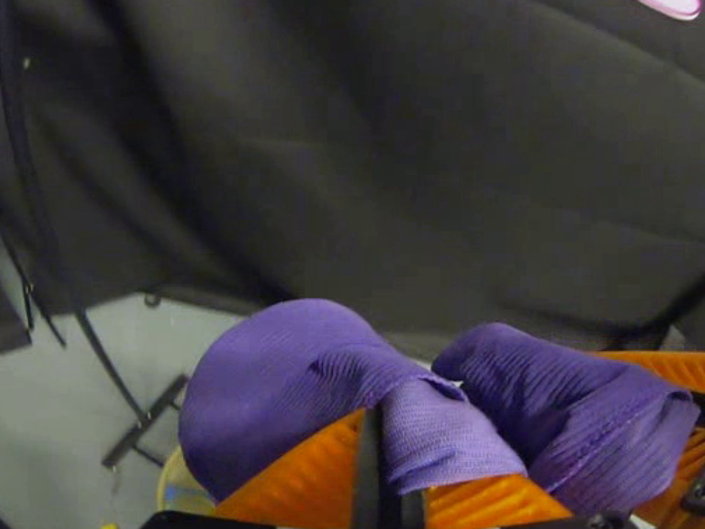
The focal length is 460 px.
1. How far back from the lens is point [102, 244]? Answer in a sentence.
Seen from the camera, point [102, 244] lies at a depth of 81.7 centimetres.
2. Please identify which of point [66, 368] and point [344, 231] is nearest the camera. Answer in a sentence.
Depth-wise, of point [66, 368] and point [344, 231], the nearer is point [344, 231].
3. How much distance separates the camera from point [130, 189]? Answer in a sentence.
The range from the camera to point [130, 189] is 72.3 centimetres.
4. Give me the range from the camera to point [490, 217]. Answer in a sentence.
The range from the camera to point [490, 217] is 62.9 centimetres.
